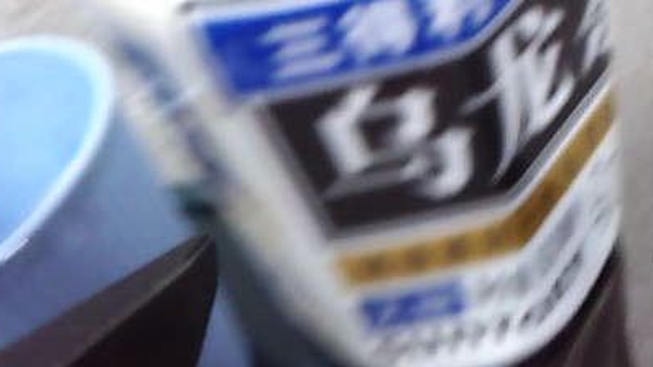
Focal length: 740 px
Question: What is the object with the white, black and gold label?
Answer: It is a bottle of oolong tea.

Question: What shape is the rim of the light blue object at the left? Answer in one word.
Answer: Round

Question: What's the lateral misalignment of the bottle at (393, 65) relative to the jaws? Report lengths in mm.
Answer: I'd say 6 mm to the left.

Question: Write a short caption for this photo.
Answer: A blurry close-up of a drink bottle with a Chinese label beside a light blue cup.

